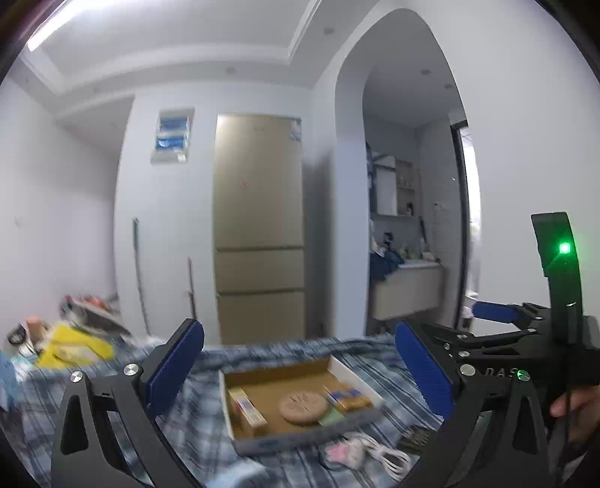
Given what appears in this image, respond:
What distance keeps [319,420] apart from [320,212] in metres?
1.59

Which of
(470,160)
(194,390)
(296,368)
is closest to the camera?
(194,390)

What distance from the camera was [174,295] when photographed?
5.237 ft

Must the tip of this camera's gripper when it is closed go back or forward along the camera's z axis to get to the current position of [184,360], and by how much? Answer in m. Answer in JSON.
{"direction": "back", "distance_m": 0.048}

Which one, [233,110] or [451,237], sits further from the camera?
[451,237]

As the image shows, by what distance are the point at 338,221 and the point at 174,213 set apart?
1217 millimetres

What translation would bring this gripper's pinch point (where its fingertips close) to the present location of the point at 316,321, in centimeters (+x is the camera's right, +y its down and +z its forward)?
(13.5, 51.8, 169.0)

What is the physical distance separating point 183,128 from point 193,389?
6.181ft

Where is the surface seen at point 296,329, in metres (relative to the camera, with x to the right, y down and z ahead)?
(-0.023, 0.467, 1.370)

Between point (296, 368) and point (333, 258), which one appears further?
point (333, 258)

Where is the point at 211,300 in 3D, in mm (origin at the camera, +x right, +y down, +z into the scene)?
(-684, 365, 1677)

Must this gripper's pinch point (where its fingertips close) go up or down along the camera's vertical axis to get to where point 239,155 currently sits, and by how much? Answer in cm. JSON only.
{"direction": "up", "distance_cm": 59.5}

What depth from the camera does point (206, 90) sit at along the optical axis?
5.018ft

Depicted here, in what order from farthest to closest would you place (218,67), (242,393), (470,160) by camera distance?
(470,160) > (218,67) > (242,393)

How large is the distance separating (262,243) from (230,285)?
30.2 cm

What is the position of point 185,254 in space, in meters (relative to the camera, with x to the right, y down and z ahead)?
(-0.874, 0.006, 1.608)

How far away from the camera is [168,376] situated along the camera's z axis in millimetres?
69

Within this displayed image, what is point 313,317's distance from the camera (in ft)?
5.98

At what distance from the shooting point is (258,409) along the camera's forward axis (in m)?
0.33

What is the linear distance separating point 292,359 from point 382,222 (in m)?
1.77

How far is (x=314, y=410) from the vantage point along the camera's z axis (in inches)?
12.01

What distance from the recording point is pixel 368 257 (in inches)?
63.94

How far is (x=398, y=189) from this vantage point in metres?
2.07

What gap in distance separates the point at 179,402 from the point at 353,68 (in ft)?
6.42

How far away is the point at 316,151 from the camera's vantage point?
5.844ft

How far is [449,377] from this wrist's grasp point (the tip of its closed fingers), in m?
0.09

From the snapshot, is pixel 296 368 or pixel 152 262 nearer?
pixel 296 368
